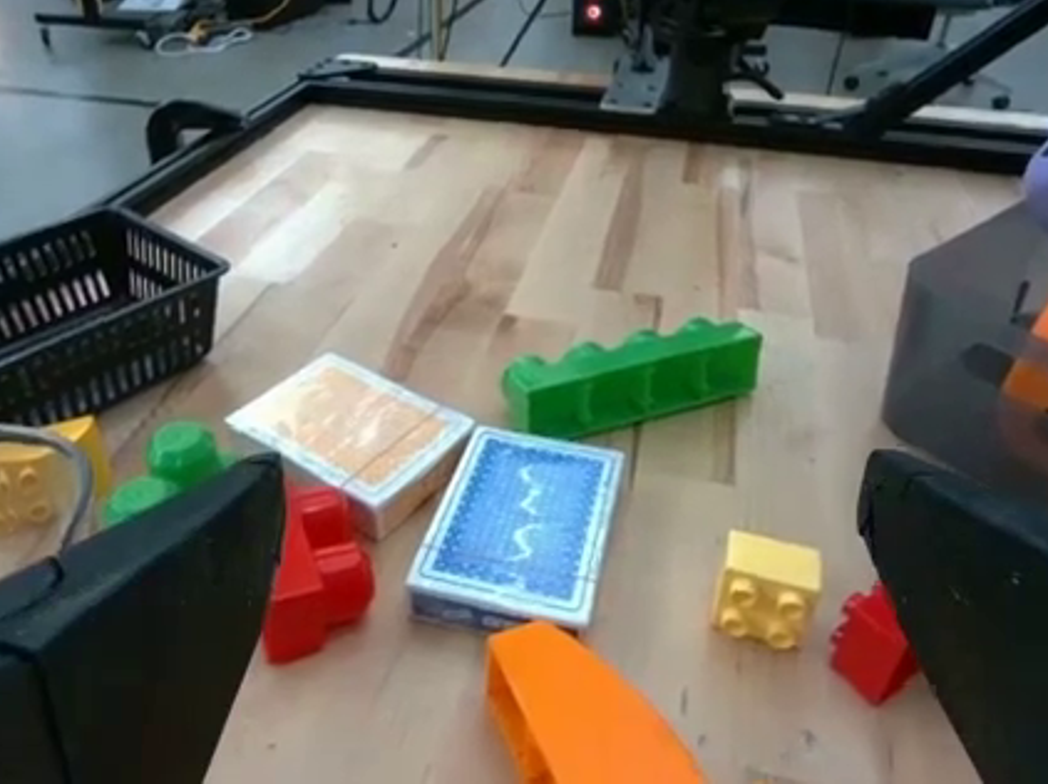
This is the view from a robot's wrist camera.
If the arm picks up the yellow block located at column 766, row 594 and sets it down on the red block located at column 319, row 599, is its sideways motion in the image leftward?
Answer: yes
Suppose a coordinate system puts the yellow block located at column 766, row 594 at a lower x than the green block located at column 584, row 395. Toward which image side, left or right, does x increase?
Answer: left
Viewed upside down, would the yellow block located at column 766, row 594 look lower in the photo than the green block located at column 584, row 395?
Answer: no
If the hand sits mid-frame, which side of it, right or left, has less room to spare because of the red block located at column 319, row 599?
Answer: left
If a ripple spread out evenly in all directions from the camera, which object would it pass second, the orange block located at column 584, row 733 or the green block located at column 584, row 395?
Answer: the green block
